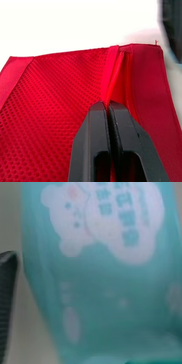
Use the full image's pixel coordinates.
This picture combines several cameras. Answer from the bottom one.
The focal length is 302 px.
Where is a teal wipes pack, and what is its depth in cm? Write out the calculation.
Position in the image: (109, 292)
Edge pixels: (22, 251), (178, 218)
Size in the image = √((178 − 22)² + (251 − 218)²) = 159 px
Real size ≈ 4.7 cm
Distance = focal length × real size / size in the image = 302 × 4.7 / 159 = 8.9 cm
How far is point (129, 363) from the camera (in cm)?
8.7
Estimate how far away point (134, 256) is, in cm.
8.2
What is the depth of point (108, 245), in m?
0.083
